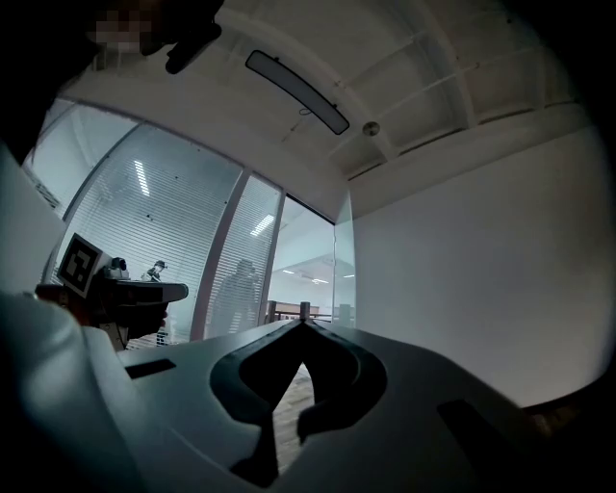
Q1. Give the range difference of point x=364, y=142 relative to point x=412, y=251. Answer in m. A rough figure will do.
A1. 0.7 metres

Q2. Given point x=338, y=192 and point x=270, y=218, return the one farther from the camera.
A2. point x=338, y=192

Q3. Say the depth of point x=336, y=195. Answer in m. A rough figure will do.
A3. 2.2 metres

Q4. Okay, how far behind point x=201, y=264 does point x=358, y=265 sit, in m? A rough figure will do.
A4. 1.0 metres

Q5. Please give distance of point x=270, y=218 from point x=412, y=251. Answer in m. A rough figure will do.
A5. 1.5 metres

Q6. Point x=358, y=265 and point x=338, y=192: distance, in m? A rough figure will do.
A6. 1.2 metres

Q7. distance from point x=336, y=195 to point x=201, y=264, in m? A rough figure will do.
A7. 2.0 metres

